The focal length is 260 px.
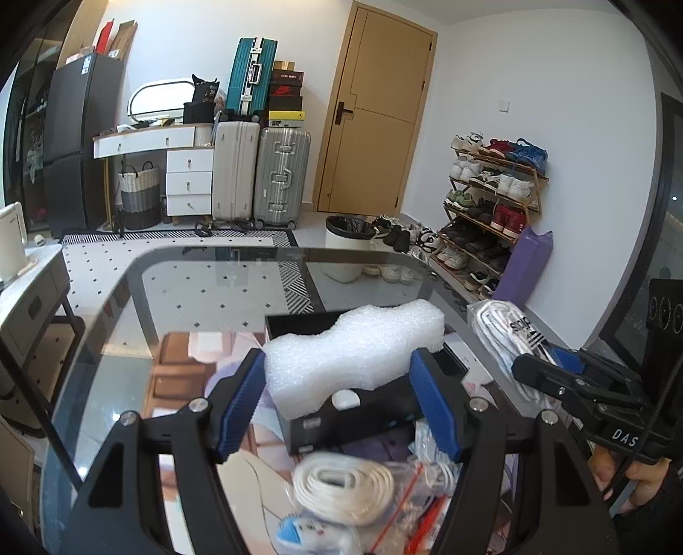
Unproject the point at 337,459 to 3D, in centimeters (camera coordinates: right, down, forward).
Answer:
(-0.2, 14.1, 17.7)

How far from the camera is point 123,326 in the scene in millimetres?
271

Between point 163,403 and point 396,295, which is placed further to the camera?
point 396,295

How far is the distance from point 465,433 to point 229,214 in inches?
76.72

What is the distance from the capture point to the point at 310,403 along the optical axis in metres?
0.11

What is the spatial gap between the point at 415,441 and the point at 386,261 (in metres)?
0.49

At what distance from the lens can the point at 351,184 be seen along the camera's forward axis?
2.40m

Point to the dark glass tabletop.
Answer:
[192,290]

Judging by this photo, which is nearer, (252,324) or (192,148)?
(252,324)

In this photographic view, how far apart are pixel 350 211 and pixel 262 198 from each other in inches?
41.69

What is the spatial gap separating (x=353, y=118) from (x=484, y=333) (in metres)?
2.42

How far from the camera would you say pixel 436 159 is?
2.12 meters

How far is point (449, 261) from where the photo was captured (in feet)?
5.82

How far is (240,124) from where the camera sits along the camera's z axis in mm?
1398

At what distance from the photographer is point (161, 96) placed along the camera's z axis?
130.6 cm

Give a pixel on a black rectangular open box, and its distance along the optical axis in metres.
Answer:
(354, 416), 0.187 metres

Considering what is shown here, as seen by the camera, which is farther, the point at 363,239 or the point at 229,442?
the point at 363,239

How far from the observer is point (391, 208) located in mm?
2678

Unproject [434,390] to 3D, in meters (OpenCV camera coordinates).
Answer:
(0.035, 0.039, 0.086)
